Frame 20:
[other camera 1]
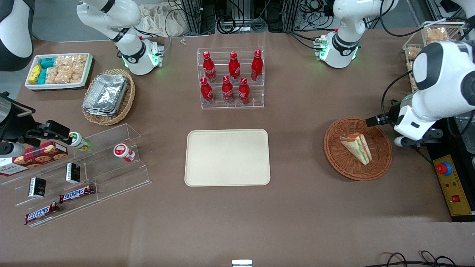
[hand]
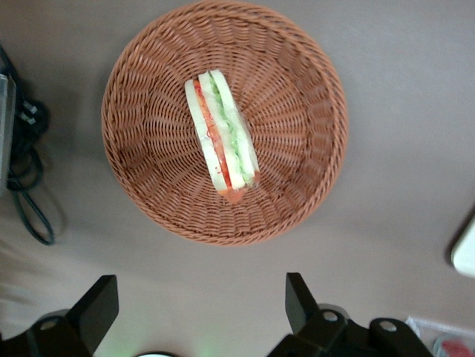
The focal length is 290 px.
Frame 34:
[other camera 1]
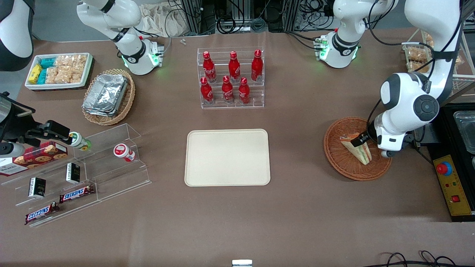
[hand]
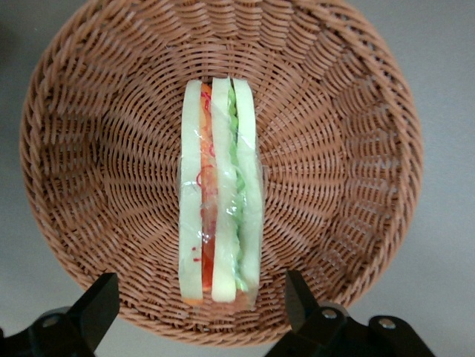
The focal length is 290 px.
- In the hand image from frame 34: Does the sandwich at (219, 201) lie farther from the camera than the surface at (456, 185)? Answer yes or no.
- No
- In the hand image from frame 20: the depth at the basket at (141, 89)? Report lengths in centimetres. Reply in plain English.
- Along the camera's viewing axis, the basket at (141, 89) is 35.6 cm out.
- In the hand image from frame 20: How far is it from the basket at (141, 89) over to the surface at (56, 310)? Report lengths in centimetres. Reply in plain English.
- The segment joining the basket at (141, 89) and the surface at (56, 310) has a length of 45.6 cm.
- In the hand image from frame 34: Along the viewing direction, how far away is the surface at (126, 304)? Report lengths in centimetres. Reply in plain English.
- The camera is separated from the surface at (126, 304) by 25.6 cm.
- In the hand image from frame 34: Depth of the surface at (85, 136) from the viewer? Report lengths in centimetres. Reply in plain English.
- Along the camera's viewing axis, the surface at (85, 136) is 23.7 cm out.
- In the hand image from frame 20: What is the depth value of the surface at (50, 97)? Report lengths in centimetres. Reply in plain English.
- The surface at (50, 97) has a depth from the camera of 38.8 cm.
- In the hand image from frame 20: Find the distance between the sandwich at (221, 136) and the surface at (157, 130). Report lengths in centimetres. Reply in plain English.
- The actual distance between the sandwich at (221, 136) and the surface at (157, 130) is close to 12.3 cm.
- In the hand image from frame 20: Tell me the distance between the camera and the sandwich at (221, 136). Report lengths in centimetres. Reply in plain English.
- The depth of the sandwich at (221, 136) is 30.1 cm.
